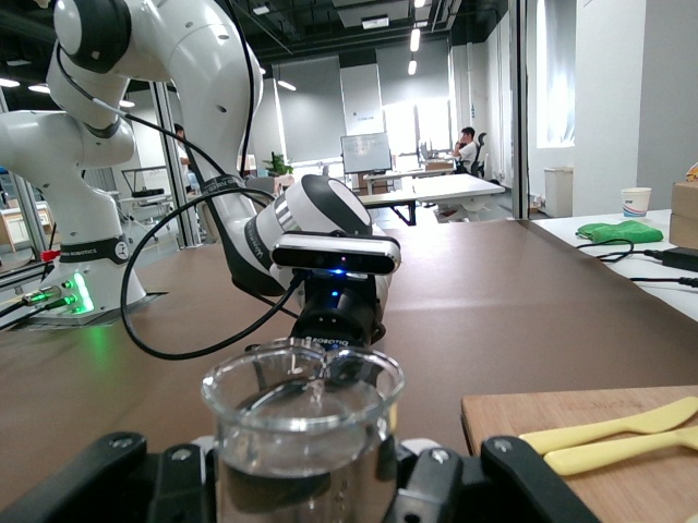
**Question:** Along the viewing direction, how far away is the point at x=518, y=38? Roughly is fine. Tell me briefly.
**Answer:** The estimated depth of the point at x=518, y=38 from the camera is 127 centimeters.

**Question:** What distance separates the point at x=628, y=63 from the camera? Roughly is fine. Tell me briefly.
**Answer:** The point at x=628, y=63 sits 243 centimeters from the camera.

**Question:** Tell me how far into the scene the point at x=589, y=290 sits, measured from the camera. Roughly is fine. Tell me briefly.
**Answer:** The depth of the point at x=589, y=290 is 70 centimeters.

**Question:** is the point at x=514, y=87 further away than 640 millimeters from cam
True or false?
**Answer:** True.

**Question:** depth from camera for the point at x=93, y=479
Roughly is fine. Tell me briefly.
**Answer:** The point at x=93, y=479 sits 9 centimeters from the camera.

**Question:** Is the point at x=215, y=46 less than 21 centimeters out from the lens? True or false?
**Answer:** False.

